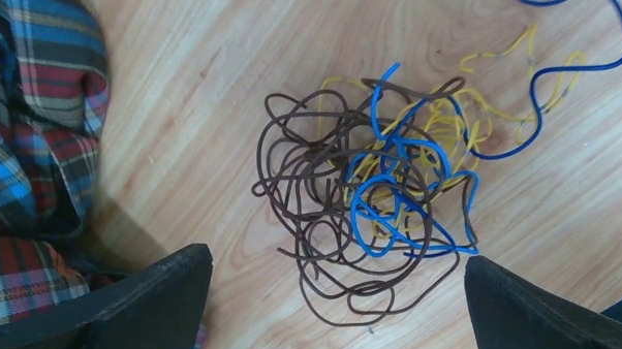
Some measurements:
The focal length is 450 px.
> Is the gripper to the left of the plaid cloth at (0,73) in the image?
no
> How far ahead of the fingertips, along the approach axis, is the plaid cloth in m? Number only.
0.118
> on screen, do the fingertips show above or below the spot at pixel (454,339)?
above
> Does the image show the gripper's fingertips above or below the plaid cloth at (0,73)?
below
